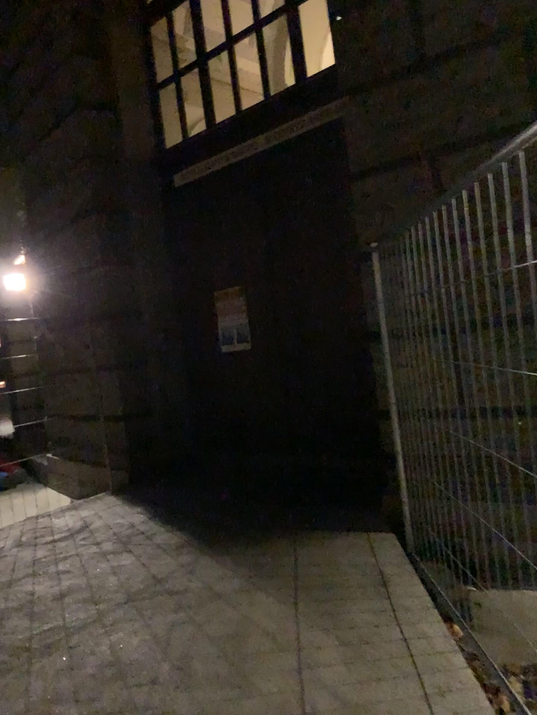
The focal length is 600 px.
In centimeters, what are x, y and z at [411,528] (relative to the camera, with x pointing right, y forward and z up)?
(79, 326, -98)

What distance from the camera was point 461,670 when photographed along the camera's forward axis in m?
2.19

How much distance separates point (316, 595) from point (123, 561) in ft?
4.42

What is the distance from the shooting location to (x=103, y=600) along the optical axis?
3.13 metres

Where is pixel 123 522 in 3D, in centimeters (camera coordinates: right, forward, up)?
(-106, 438, -127)

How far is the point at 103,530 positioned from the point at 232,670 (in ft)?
6.99

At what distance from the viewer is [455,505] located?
250cm

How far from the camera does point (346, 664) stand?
232 cm

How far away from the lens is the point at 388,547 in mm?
3309

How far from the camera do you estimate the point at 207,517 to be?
4.27 meters

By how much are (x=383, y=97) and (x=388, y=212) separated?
69 centimetres

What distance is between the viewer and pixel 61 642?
2768 mm

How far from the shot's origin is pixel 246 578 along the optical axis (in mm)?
3174

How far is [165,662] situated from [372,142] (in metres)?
3.05

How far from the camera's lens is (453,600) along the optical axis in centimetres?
264

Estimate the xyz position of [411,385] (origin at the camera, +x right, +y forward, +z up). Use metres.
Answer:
(0.73, 3.03, -0.18)
